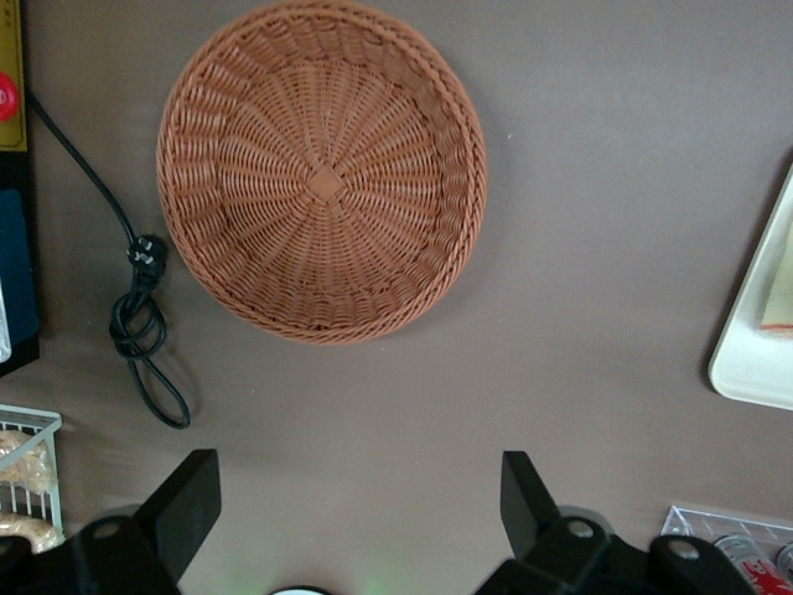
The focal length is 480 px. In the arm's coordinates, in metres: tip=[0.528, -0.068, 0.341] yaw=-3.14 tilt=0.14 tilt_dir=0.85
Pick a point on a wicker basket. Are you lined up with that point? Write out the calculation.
Wicker basket: at (324, 170)
Going straight down, the gripper lands at: (413, 273)
Offset right in the image: about -0.085 m
Offset up in the image: about 0.096 m
Image right, in the arm's axes = (cos(yaw), sin(yaw)) = (cos(-3.14), sin(-3.14)) = (-1.000, -0.002)
Image up, in the arm's axes = (-sin(yaw), cos(yaw)) = (0.002, -1.000)
Move = offset right * image right + offset up * image up = -0.085 * (-1.000, -0.002) + 0.096 * (0.002, -1.000) = (0.085, -0.096) m
New position = tip + move = (0.528, -0.068) + (0.085, -0.096) = (0.613, -0.164) m
Distance to move = sqrt(0.085^2 + (-0.096)^2) = 0.128 m
Lined up (within 0.02 m)? 0.128 >= 0.02, so no
